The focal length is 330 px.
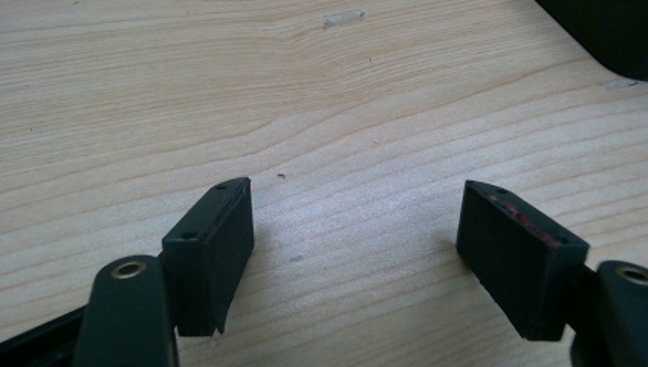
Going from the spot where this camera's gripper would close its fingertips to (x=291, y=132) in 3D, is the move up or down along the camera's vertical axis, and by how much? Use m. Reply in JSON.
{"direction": "up", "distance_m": 0.028}

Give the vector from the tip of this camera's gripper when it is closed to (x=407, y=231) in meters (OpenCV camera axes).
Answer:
(0.019, 0.009, 0.002)

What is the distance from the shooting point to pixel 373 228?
11.6 cm

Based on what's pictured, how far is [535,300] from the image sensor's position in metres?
0.063

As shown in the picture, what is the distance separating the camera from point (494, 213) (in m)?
0.075

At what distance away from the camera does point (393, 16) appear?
169 millimetres

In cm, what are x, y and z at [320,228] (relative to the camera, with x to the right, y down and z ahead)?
(-0.1, 1.6, 11.6)

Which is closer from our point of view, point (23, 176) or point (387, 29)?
point (23, 176)

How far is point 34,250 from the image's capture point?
111 mm

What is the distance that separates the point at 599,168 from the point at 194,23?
19.0 cm

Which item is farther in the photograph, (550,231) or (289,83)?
(289,83)

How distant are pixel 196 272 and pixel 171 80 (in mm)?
112

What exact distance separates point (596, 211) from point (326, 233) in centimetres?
9.7

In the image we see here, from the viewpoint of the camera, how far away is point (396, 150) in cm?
13.0

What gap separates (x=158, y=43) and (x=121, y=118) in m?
0.046

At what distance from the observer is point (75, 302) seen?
10.4cm

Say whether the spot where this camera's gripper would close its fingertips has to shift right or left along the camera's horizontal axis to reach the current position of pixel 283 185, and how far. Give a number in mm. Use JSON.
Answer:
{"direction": "left", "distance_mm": 25}

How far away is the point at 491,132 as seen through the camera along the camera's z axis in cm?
13.5

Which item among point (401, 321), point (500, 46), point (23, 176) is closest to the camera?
point (401, 321)

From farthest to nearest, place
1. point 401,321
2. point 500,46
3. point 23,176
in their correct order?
point 500,46 → point 23,176 → point 401,321

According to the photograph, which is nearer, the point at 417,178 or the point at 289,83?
the point at 417,178

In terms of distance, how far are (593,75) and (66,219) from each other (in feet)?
0.738

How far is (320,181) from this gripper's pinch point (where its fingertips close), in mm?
17

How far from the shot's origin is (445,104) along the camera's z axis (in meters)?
0.141

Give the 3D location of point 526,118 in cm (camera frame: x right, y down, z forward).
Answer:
(8.5, -2.7, 13.8)

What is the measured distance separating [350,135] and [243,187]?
0.059 meters

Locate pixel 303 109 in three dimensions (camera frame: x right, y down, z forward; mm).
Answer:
(-9, -31, 139)
